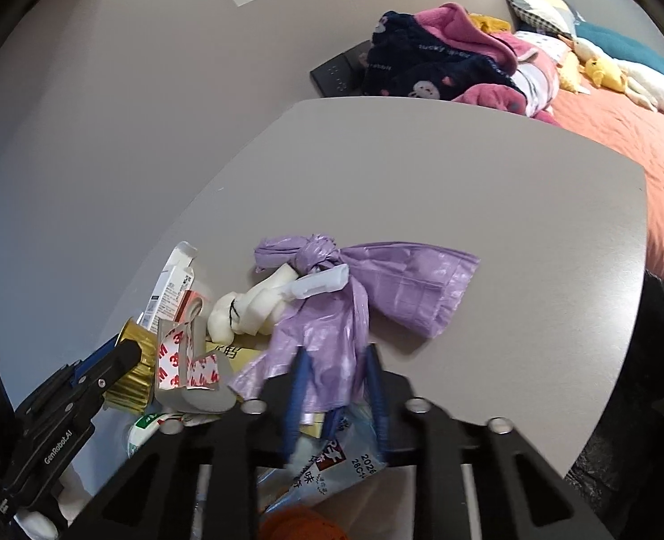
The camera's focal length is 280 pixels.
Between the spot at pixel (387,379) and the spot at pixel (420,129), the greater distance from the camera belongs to the spot at pixel (420,129).
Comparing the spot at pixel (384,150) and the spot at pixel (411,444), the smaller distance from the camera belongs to the spot at pixel (411,444).
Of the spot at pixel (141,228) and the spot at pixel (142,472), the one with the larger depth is the spot at pixel (141,228).
